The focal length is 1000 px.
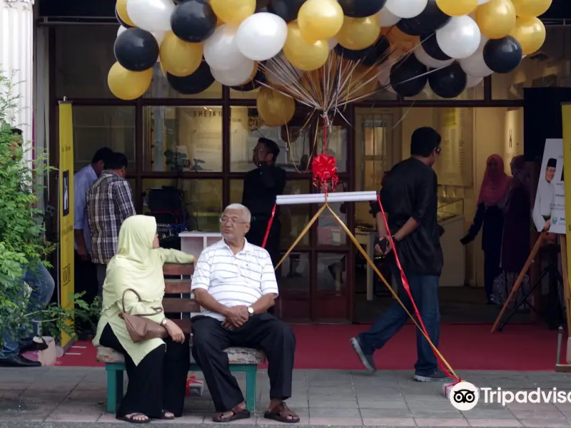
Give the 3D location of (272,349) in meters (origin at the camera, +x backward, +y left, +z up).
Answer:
(-6.46, 0.09, -0.88)

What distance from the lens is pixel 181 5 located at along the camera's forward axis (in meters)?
6.32

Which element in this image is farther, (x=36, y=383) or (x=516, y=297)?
(x=516, y=297)

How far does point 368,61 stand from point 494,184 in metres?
4.51

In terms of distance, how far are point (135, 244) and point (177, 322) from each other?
2.60ft

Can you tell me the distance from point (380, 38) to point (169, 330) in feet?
8.56

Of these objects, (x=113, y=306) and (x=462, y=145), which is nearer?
(x=113, y=306)

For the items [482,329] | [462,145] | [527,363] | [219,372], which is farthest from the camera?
[462,145]

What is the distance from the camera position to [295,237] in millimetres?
9898

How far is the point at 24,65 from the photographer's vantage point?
778 centimetres

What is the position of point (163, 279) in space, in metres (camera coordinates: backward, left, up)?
(-6.71, 0.82, -0.44)

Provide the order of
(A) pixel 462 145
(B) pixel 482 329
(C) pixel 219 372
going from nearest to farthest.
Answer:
(C) pixel 219 372 < (B) pixel 482 329 < (A) pixel 462 145

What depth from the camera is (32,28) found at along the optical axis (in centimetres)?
820

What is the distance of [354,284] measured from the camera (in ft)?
32.3

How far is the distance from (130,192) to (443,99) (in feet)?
10.7

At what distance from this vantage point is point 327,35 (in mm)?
6257

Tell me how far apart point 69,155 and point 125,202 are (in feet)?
2.23

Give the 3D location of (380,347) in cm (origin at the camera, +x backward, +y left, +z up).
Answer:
(-762, -72, -102)

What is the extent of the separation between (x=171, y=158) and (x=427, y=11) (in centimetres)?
406

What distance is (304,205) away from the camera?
32.4ft

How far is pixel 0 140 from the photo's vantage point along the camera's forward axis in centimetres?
621

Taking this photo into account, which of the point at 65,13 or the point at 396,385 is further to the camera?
the point at 65,13

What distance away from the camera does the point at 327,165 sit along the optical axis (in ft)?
23.6
